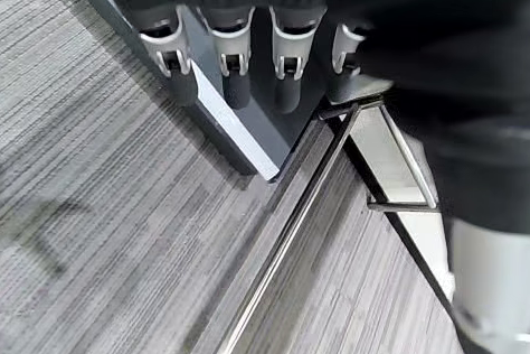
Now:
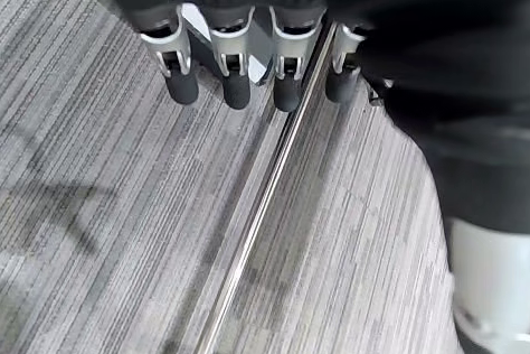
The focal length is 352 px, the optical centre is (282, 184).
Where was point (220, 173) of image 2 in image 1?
[218, 255]
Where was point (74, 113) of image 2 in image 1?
[97, 183]
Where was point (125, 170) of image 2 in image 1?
[129, 241]
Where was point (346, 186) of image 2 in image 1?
[336, 284]
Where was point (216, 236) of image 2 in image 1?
[201, 320]
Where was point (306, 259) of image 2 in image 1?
out of view
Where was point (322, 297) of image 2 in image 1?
out of view
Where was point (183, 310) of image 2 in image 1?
out of view
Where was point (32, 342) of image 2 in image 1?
out of view
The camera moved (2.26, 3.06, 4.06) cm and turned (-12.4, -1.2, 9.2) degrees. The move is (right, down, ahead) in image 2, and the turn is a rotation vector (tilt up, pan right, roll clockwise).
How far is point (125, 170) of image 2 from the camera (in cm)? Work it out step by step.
Match in image 1: (129, 241)
Lens distortion: small
With the camera's turn undone = (129, 241) rotated by (12.4, 1.2, -9.2) degrees = (145, 187)
Disparity in x = 145 - 125 = 20 px
Pixels from centre = 145 - 282 = -137 px
Depth = (focal length × move right - pixels from centre × move ahead) / disparity = (352 × 2.26 - (-137) × 4.06) / 20 = (795.52 - (-556.22)) / 20 = 1351.74 / 20 = 67.6 cm
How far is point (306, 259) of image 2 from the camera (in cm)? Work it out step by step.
Match in image 1: out of view, so can't triangulate
Estimated depth ≈ 99.6 cm
